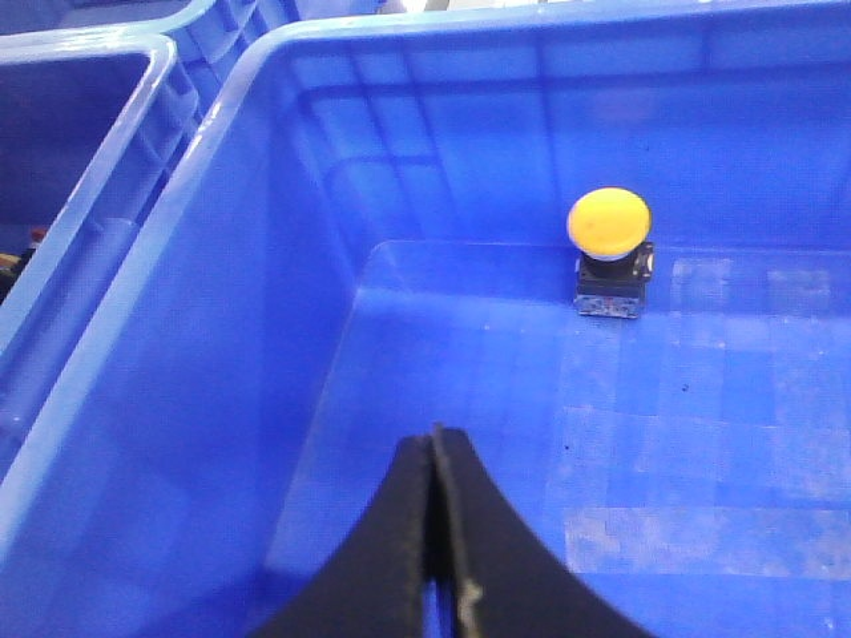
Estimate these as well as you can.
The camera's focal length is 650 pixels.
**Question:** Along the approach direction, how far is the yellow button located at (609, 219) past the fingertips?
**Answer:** 19.8 centimetres.

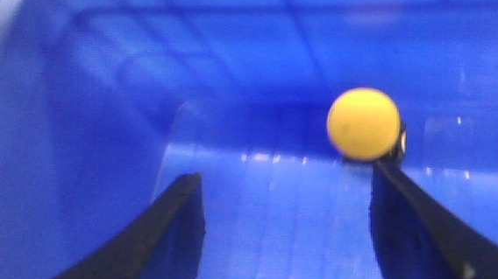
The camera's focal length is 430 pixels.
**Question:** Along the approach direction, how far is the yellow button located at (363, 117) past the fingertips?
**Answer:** 10.0 centimetres.

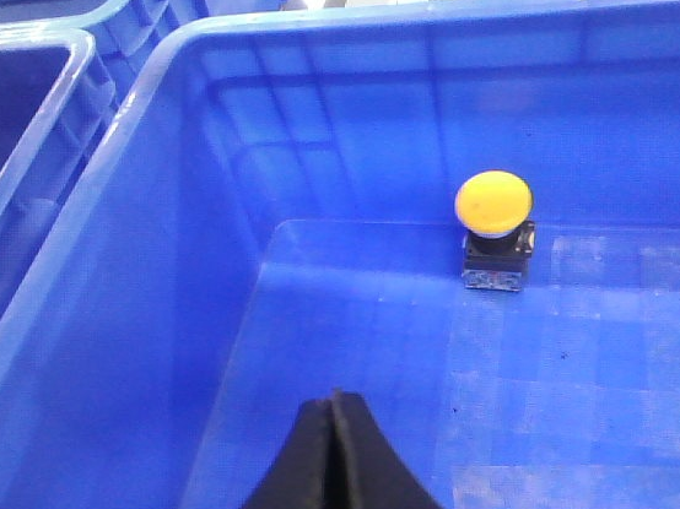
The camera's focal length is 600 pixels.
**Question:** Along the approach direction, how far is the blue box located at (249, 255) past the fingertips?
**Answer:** 27.9 centimetres.

